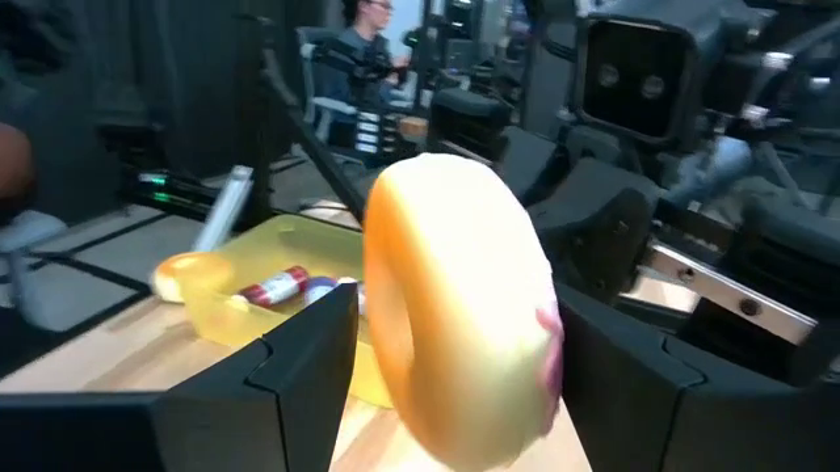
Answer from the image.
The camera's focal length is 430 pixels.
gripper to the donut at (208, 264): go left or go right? Left
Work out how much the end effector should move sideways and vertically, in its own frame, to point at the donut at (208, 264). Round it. Left 9 in and down 5 in
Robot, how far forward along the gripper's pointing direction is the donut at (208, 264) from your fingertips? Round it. 12 in
